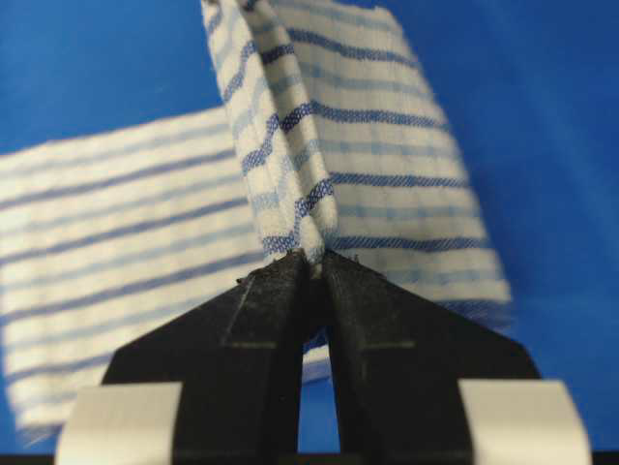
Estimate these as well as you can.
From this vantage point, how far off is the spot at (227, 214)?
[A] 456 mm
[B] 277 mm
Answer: [B]
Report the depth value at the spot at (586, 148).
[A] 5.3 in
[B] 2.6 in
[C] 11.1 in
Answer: [C]
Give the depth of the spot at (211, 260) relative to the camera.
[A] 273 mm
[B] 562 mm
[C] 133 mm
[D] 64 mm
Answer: [A]
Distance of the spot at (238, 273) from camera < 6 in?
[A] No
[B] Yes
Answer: [A]
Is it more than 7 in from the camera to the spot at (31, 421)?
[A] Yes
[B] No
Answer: [A]
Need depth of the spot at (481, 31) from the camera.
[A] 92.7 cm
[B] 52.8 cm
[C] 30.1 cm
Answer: [C]
